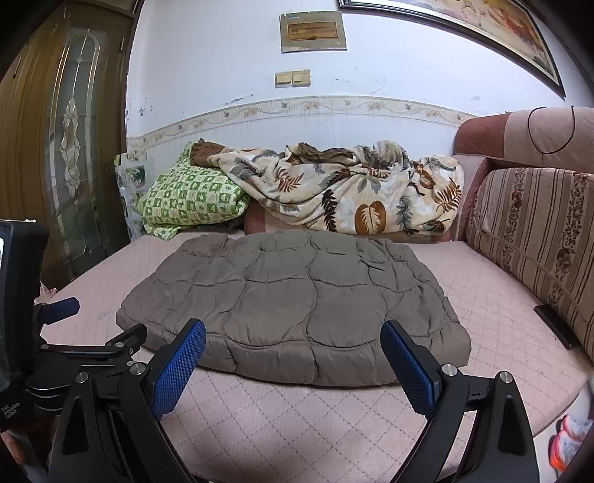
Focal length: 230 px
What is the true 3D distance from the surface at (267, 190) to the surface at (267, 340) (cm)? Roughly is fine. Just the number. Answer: 61
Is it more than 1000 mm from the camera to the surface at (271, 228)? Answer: no
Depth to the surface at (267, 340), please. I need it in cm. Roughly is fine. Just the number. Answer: 24
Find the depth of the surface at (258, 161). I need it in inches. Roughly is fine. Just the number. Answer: 34
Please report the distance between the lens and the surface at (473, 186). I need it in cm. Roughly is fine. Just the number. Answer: 65
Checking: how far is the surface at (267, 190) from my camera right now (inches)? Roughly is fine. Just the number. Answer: 30
